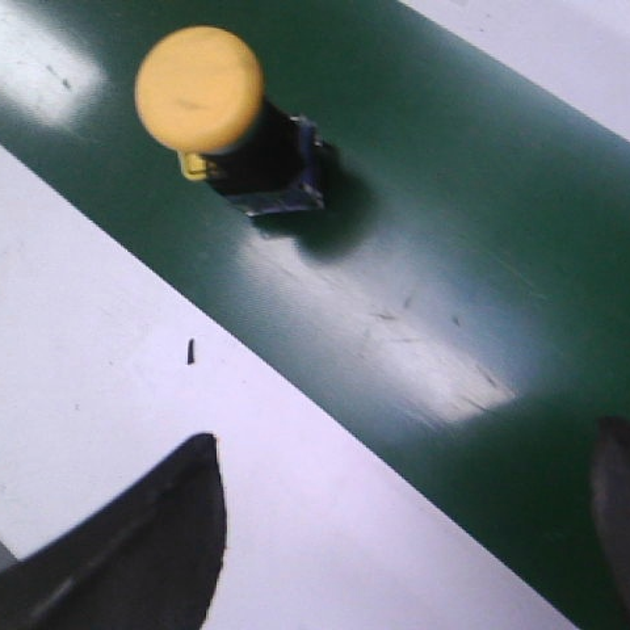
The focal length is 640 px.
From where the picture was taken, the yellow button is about 171 millimeters away.
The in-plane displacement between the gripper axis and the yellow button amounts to 57 millimeters left and 63 millimeters up.
